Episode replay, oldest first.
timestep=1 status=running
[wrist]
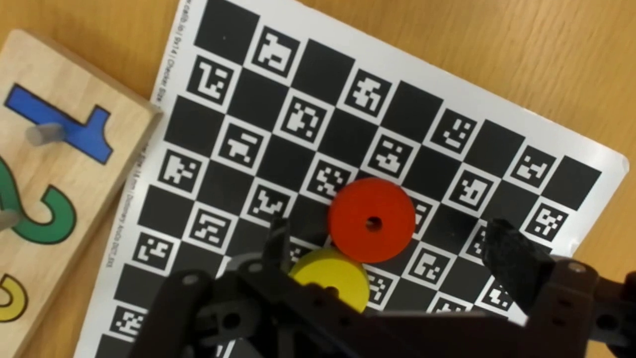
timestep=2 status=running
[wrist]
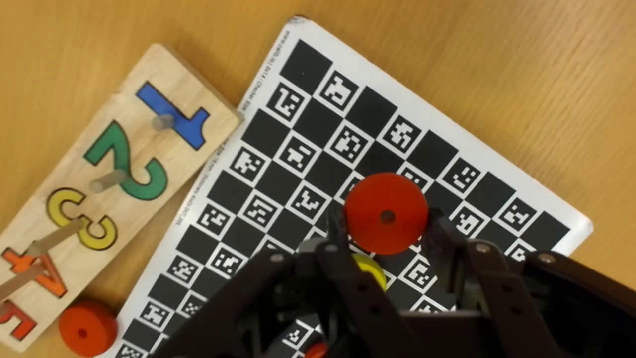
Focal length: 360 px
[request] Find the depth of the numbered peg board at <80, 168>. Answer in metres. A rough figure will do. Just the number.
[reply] 0.19
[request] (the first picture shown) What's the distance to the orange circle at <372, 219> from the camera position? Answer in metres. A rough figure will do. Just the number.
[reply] 0.16
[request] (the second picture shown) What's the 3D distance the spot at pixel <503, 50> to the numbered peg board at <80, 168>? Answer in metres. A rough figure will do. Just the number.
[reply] 0.23
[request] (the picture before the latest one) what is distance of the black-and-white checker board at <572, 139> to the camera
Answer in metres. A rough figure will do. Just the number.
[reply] 0.16
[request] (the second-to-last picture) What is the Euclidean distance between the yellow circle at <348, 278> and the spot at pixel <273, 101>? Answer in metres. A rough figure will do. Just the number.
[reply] 0.08
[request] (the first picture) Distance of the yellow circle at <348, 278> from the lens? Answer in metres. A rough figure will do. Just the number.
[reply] 0.16
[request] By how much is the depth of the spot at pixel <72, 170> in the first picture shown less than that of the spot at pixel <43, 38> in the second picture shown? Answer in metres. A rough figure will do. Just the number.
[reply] 0.04
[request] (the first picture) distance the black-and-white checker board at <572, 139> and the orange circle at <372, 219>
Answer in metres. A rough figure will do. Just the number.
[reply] 0.09
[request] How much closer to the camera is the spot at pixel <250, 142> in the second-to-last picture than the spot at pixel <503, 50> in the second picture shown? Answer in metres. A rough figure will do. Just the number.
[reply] 0.04
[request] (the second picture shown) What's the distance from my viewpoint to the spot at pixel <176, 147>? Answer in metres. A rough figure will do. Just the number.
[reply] 0.18
